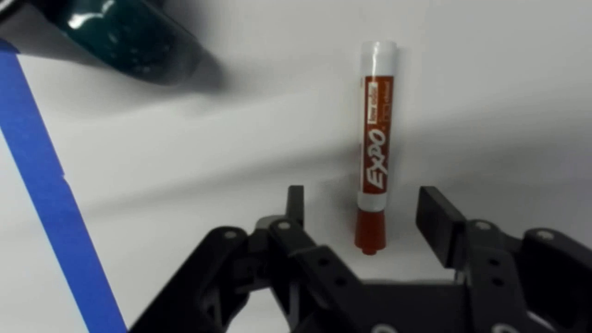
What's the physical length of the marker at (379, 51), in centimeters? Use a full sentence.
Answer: Taking its longest dimension, the marker at (379, 51) measures about 12.7 cm.
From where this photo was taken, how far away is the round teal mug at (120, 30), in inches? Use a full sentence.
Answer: Seen from the camera, the round teal mug at (120, 30) lies at a depth of 4.3 in.
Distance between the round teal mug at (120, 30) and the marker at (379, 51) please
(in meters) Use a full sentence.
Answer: The distance of the round teal mug at (120, 30) from the marker at (379, 51) is about 0.130 m.
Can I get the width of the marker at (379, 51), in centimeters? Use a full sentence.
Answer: Measured across, the marker at (379, 51) comes to 1.6 cm.
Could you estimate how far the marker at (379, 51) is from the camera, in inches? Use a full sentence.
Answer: The camera is separated from the marker at (379, 51) by 7.4 in.
